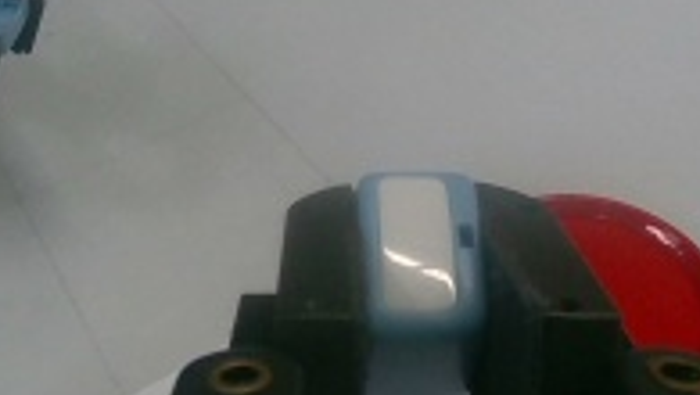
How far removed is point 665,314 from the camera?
8.08 inches

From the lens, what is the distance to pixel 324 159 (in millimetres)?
277

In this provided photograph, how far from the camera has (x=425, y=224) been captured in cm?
9.4

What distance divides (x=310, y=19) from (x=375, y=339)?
269mm

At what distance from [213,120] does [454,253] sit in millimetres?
218

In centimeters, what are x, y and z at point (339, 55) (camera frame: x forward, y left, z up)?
(32.0, 0.4, 5.8)

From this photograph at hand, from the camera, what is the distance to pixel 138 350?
0.226 m

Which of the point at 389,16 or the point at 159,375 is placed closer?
the point at 159,375

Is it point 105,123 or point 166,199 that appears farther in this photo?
point 105,123

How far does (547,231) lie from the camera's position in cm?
9.2

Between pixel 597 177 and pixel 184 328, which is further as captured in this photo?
pixel 597 177

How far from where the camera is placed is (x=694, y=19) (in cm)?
31.7

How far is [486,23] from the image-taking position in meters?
0.328

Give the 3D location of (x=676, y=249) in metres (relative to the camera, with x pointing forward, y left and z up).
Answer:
(0.218, -0.091, -0.015)

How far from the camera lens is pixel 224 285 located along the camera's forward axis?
241 millimetres

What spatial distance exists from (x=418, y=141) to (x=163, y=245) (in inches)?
3.78

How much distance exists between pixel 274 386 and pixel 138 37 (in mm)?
296
